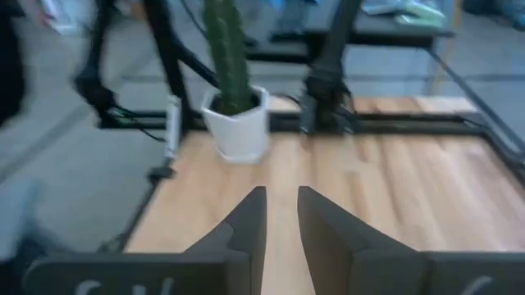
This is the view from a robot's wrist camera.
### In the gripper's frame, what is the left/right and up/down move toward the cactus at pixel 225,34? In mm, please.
To line the gripper up with the cactus at pixel 225,34 in its own frame, it should move 71 mm to the left and 80 mm up.

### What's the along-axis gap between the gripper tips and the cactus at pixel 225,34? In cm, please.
38.9 cm from the fingertips.

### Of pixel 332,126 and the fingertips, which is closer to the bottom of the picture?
The fingertips are nearer the bottom of the picture than pixel 332,126.

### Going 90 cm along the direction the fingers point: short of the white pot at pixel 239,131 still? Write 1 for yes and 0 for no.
0

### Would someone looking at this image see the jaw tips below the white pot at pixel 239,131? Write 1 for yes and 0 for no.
1.

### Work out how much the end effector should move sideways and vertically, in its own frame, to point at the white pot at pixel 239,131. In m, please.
Move 0.053 m to the left and 0.101 m down.

